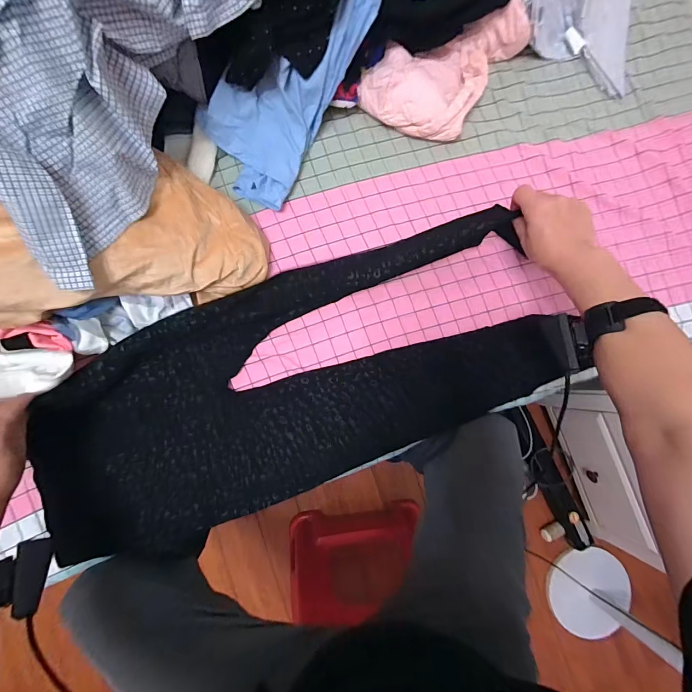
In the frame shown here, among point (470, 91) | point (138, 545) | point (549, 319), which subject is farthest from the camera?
point (470, 91)

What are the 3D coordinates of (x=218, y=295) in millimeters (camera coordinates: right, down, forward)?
(-201, -80, 547)

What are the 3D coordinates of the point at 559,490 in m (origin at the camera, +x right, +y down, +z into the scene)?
(0.630, 0.427, 1.024)

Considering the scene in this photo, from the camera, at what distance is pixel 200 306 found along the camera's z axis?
52.1 centimetres

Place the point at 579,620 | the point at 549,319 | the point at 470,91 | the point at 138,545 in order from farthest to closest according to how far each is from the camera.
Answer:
the point at 579,620, the point at 470,91, the point at 138,545, the point at 549,319

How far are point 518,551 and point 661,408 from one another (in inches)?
12.12

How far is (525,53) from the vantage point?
65.4 centimetres

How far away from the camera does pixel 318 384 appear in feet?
1.808

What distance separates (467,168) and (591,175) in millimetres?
223

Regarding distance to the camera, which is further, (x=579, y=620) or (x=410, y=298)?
(x=579, y=620)

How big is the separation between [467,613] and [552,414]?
0.722m

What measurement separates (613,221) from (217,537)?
118.4 centimetres

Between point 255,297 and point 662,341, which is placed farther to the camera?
point 255,297

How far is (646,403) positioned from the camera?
32.0 cm

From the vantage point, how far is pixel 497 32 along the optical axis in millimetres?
605

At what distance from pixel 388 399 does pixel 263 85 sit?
1.781 ft

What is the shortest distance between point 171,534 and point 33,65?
1.929ft

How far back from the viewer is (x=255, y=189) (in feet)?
1.879

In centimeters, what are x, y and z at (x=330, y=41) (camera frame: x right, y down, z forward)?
(-2.2, -44.6, 50.8)

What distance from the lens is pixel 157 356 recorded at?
0.527 meters

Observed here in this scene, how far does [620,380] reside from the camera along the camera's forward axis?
1.132 ft

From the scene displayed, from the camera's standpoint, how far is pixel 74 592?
1.555 feet
